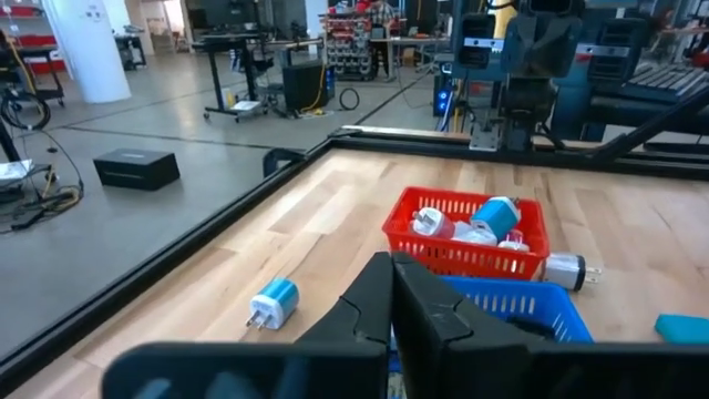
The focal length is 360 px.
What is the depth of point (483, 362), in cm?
4.6
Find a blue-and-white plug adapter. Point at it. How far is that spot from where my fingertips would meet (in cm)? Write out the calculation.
Where the fingertips would meet: at (391, 265), depth ≈ 11.0 cm
Blue-and-white plug adapter: at (274, 303), depth ≈ 30.7 cm
Ahead = object depth − fingertip depth = 30.7 − 11.0 = 19.7 cm
Right of the fingertips ≈ -8.2 cm
Down from the fingertips ≈ 6.7 cm
Total distance = √(ahead² + right² + down²) = √(19.7² + (-8.2)² + 6.7²) = 22.4 cm
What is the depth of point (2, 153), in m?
3.229
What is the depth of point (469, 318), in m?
0.065
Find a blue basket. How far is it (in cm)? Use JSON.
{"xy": [537, 300], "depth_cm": 27.5}
